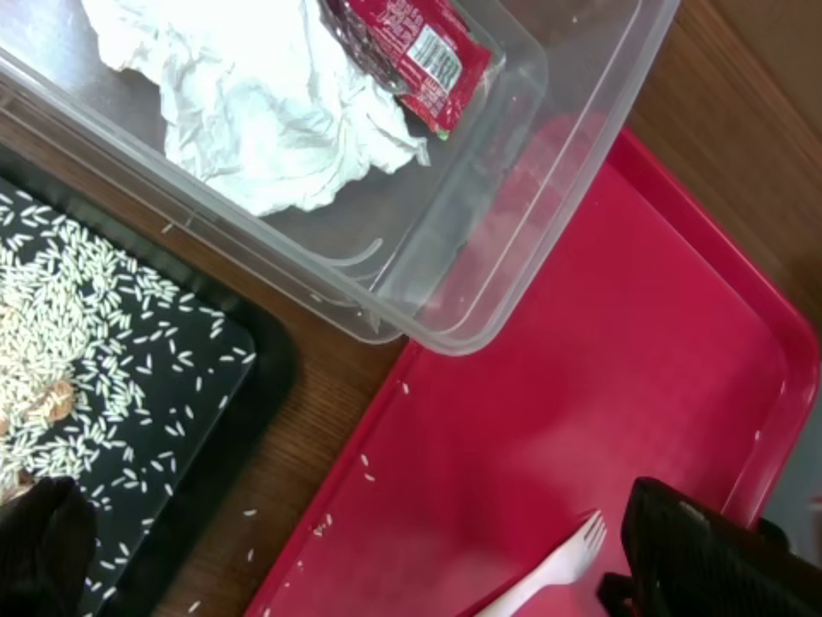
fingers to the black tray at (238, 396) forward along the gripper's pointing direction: 14.9 cm.
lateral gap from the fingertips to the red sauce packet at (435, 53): Right by 3.8 cm.
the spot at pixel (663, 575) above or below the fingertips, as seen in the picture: Below.
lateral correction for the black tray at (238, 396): Left.
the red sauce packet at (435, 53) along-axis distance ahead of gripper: 22.6 cm.
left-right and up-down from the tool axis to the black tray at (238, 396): Left by 5.7 cm, down by 8.1 cm.
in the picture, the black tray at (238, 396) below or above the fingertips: Above.
